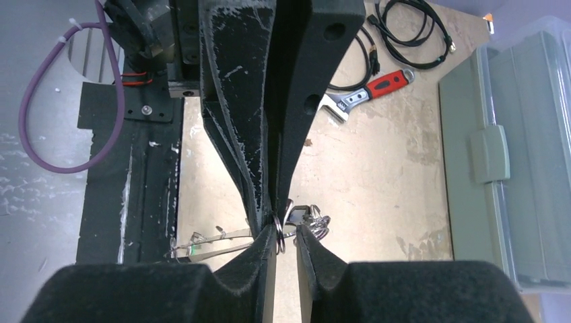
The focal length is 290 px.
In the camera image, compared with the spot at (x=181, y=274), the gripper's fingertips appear higher.
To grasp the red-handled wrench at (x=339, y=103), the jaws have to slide right.
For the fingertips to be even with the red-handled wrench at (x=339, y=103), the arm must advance 37.3cm.
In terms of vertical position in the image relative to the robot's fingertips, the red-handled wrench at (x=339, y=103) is further up.
